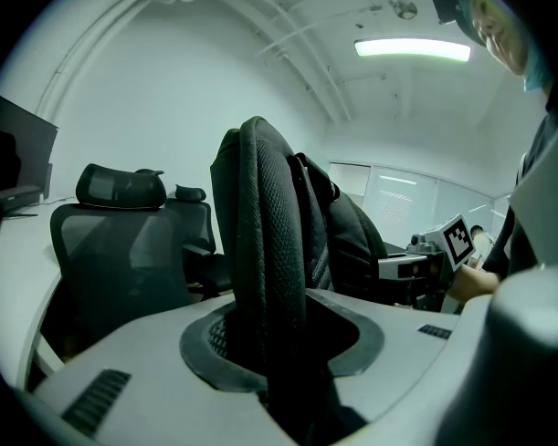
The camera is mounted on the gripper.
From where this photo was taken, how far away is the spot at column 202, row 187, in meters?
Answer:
1.441 meters
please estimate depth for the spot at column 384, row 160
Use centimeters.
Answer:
233.8 centimeters
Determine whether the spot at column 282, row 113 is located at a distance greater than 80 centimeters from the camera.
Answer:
Yes
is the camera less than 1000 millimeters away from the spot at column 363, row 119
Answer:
No
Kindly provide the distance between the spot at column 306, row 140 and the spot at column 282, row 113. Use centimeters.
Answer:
81.0 centimeters
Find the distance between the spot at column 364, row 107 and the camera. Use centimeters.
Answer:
235.8 centimeters
